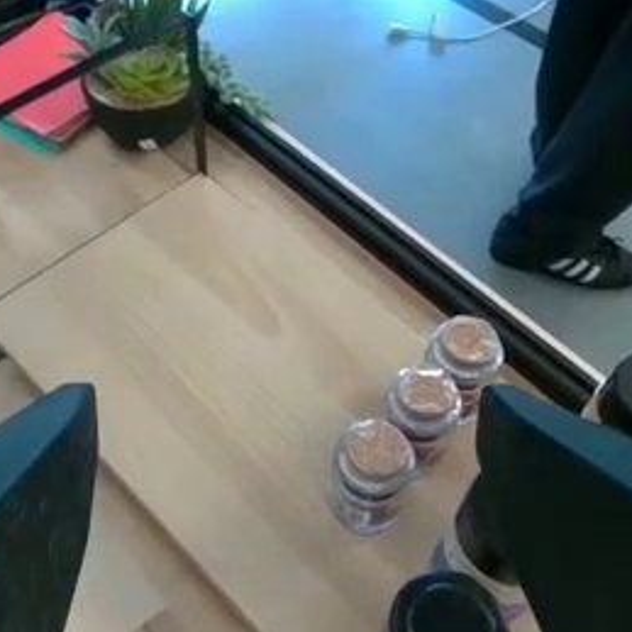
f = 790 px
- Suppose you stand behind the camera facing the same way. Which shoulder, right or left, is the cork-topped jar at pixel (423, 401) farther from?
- Left
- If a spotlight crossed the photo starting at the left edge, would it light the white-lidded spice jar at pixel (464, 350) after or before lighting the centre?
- After
